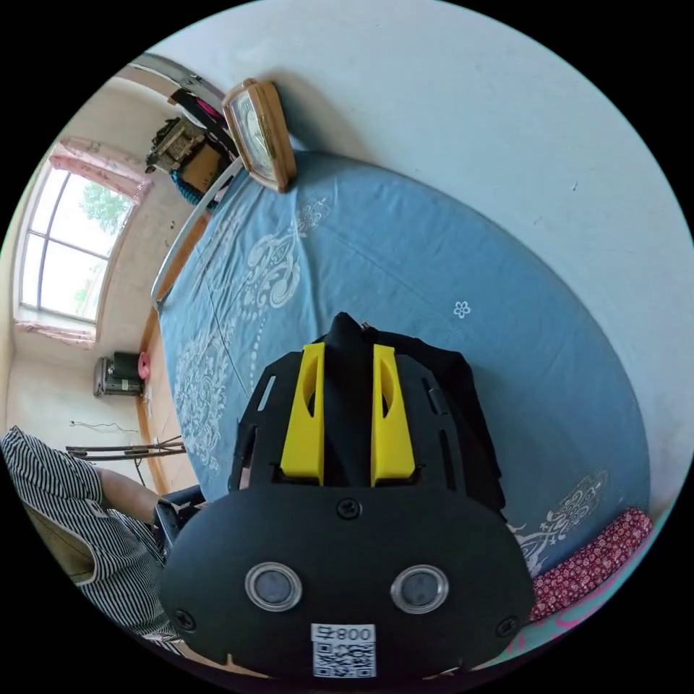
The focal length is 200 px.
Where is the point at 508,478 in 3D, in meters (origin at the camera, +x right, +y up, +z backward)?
(0.288, -0.227, -0.255)

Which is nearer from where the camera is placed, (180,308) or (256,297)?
(256,297)

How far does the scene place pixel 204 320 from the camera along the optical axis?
2.370 ft

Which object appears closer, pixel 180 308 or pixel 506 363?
pixel 506 363

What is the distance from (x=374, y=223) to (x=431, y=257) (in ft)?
0.56

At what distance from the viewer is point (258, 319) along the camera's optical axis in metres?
0.56

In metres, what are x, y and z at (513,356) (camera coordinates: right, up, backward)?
(0.282, -0.006, -0.281)

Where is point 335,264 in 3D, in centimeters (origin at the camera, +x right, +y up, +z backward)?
(-3.4, 21.2, -46.1)

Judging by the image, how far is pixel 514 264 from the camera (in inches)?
11.36

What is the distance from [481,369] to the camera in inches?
12.02

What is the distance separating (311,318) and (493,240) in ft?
1.43

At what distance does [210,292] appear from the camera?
730 millimetres

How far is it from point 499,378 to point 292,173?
870mm

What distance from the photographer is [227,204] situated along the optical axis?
0.81 metres

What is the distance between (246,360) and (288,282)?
0.26 metres

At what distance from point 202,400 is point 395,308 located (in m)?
0.78

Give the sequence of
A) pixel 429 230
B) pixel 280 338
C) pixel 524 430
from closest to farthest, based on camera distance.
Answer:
pixel 524 430 < pixel 429 230 < pixel 280 338

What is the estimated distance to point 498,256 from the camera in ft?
0.99

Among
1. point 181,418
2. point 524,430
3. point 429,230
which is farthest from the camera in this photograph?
point 181,418

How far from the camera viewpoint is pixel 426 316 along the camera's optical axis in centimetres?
35.8

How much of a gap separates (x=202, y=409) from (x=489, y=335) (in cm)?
92.9

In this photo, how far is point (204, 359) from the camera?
2.234 ft
